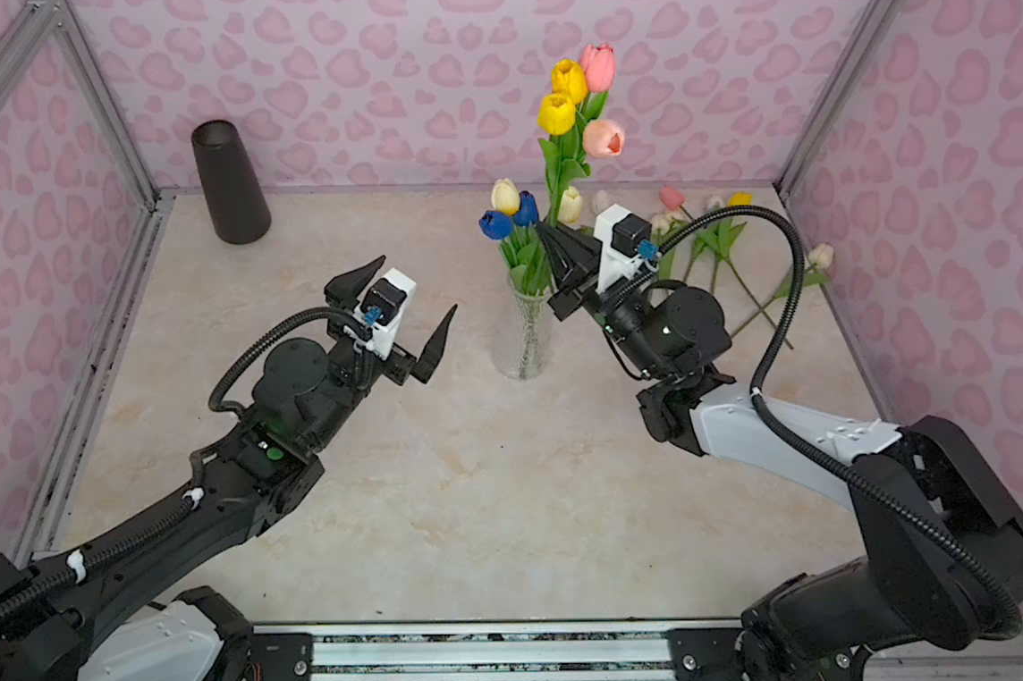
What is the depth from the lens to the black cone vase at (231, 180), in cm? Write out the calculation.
Opposite edges: (213, 117), (249, 243)
True span ~ 22.6 cm
Span in the image = sqrt((249 - 213)**2 + (243 - 117)**2) = 131 px
Focal length ~ 670 px
Distance = focal length * true span / span in the image = 670 * 22.6 / 131 = 115.6 cm
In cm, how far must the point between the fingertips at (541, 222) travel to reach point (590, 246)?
6.8
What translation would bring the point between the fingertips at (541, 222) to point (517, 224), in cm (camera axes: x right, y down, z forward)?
-1.9, 0.1, 6.6
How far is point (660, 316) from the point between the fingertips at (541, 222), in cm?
18.5
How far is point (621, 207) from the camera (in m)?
0.670
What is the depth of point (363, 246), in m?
1.152
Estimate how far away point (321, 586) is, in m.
0.808
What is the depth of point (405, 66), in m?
1.067
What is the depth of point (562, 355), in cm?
101.1
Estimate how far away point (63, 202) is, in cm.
101.3
